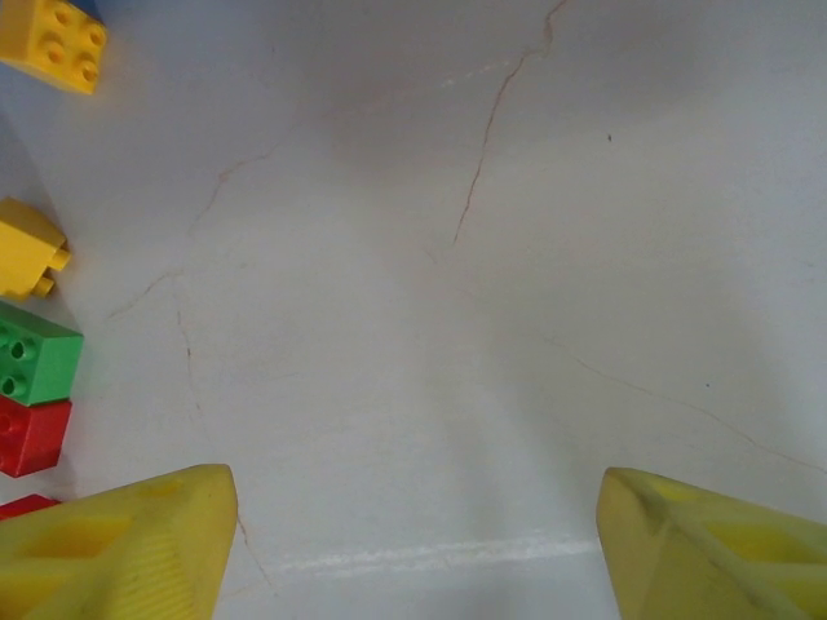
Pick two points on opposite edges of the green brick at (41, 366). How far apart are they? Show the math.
Actual size ≈ 3.8 cm
Edges: (41, 318), (41, 403)
Apparent size = 403 − 318 = 85 px
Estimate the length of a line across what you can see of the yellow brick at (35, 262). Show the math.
Actual size ≈ 3.9 cm
Edges: (35, 209), (35, 293)
Apparent size = 293 − 209 = 84 px
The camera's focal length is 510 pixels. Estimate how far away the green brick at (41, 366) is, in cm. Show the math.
Depth = focal length × actual size / apparent size = 510 × 3.8 / 85 = 22.8 cm
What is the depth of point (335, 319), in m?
0.200
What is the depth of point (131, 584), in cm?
6.2
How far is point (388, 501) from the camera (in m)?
0.194
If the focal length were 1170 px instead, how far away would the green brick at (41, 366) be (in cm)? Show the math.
Depth = focal length × actual size / apparent size = 1170 × 3.8 / 85 = 52.3 cm
